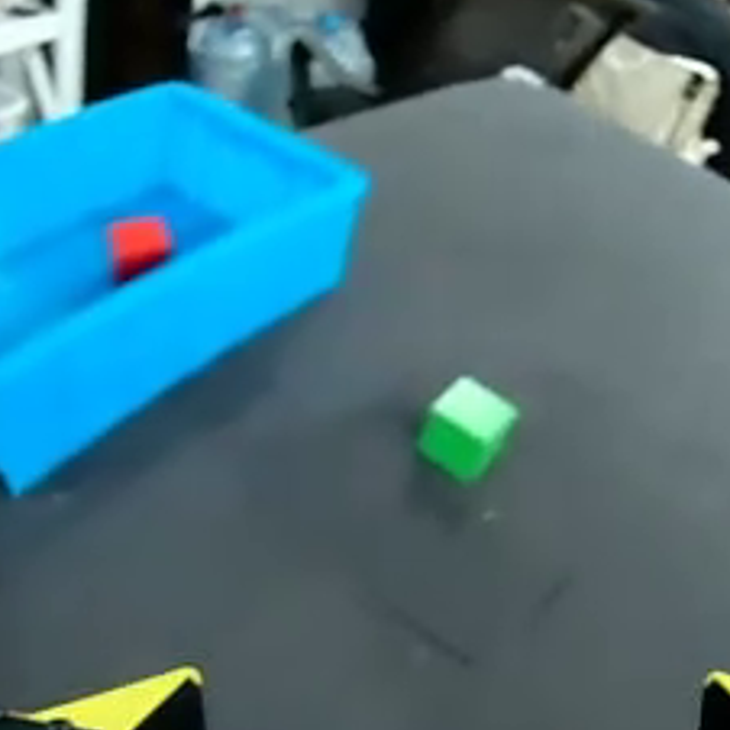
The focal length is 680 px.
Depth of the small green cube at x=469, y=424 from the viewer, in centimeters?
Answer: about 29.7 cm
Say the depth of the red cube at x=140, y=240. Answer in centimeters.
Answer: about 31.4 cm
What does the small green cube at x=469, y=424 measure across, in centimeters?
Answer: about 3.5 cm
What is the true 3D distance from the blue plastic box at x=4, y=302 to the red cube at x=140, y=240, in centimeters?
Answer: about 8.3 cm
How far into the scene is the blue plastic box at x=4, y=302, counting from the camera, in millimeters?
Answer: about 300 mm
